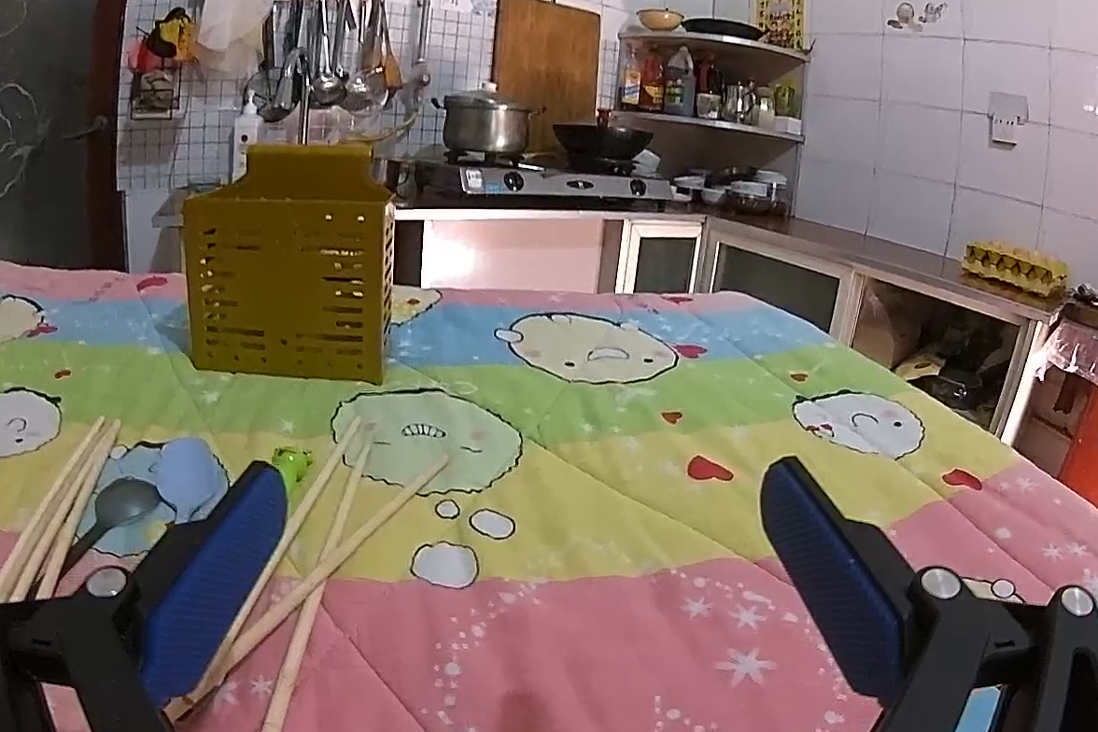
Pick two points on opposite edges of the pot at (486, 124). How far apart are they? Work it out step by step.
Real size: about 16.9 cm
Edge pixels: (483, 153), (488, 92)
Apparent size = sqrt((488 - 483)^2 + (153 - 92)^2) = 61 px
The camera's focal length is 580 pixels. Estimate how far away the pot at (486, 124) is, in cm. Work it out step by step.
Distance from the camera = focal length * real size / apparent size = 580 * 16.9 / 61 = 160.7 cm
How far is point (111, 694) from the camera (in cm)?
4.0
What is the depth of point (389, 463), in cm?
29.8
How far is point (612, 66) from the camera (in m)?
2.10
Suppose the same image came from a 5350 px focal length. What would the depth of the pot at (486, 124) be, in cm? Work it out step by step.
Distance from the camera = focal length * real size / apparent size = 5350 * 16.9 / 61 = 1482.2 cm
